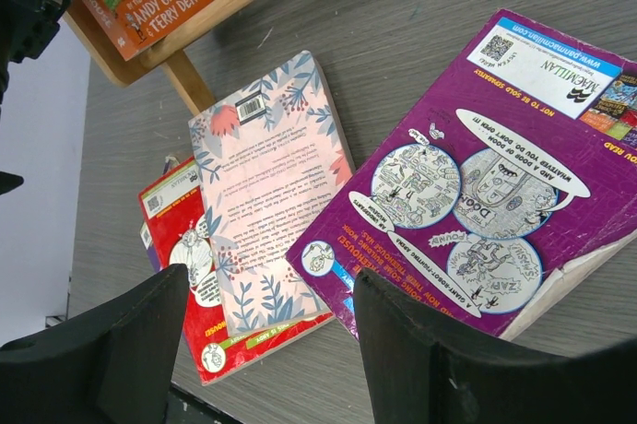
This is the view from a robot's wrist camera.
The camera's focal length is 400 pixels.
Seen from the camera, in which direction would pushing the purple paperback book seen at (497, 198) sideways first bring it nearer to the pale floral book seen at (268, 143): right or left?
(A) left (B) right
A
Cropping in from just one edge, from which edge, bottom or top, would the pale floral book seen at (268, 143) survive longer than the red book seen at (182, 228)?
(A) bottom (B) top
A
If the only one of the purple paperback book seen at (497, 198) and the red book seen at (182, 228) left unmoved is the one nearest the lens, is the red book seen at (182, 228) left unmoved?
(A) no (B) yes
A
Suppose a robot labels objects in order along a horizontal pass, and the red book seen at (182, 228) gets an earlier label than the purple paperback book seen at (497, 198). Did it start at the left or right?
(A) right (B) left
B
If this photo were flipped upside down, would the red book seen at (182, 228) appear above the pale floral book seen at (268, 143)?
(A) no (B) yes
B
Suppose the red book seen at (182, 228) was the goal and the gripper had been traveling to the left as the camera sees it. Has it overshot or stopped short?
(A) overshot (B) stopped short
B
